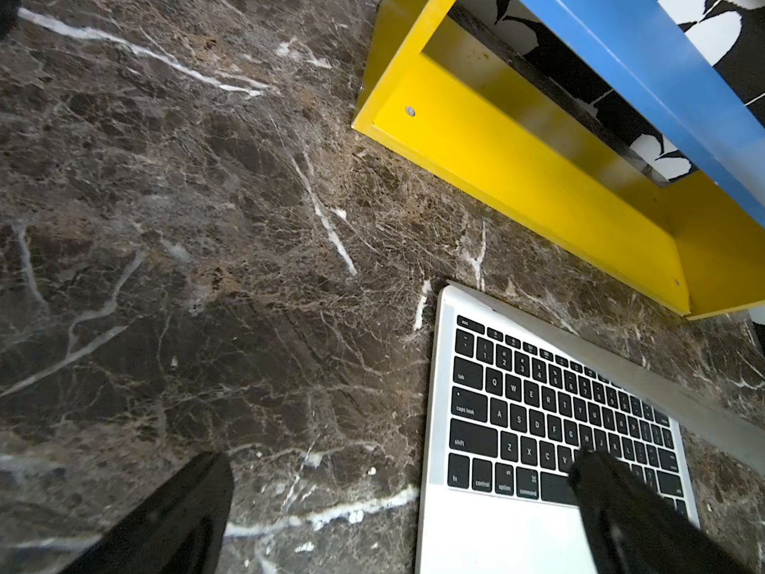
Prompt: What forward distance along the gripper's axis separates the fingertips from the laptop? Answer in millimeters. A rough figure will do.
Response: 128 mm.

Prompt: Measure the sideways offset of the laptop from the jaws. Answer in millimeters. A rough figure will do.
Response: Right: 89 mm.

